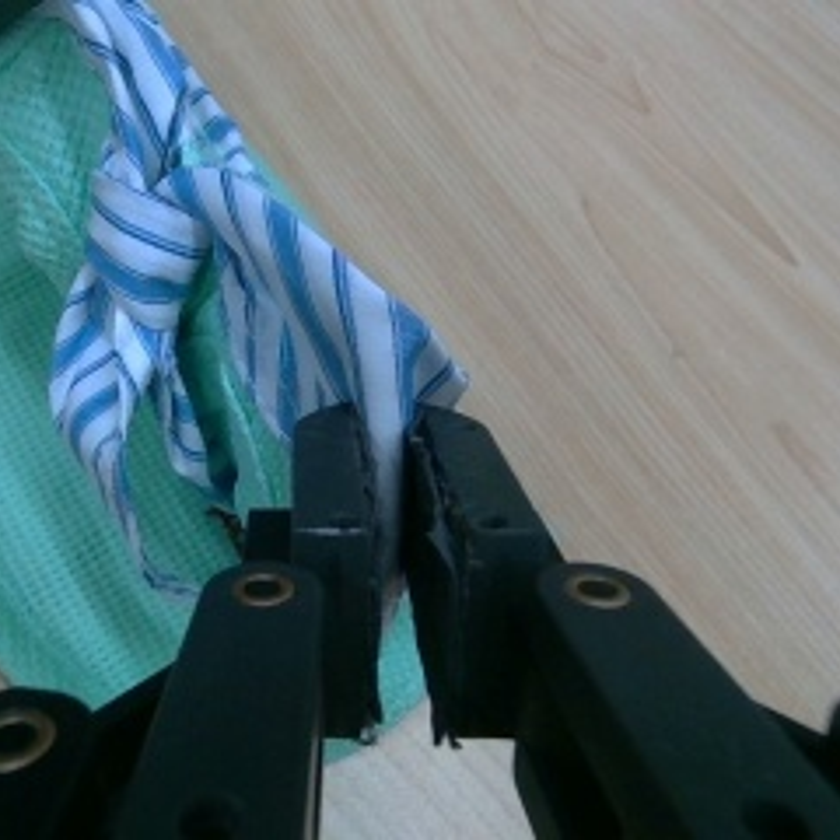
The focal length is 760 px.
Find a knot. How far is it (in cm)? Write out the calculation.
Location: (145, 236)
Edge pixels: (132, 315), (155, 187)
Apparent size = sqrt((155 - 132)^2 + (315 - 187)^2) = 130 px
True size: about 1.6 cm
Depth = focal length * true size / apparent size = 760 * 1.6 / 130 = 9.4 cm
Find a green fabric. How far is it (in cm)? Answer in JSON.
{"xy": [78, 631], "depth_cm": 16.5}
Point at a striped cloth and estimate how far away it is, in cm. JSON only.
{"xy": [330, 341], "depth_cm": 8.7}
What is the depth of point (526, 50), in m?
0.265
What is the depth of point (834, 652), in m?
0.198
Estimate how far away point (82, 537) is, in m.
0.173
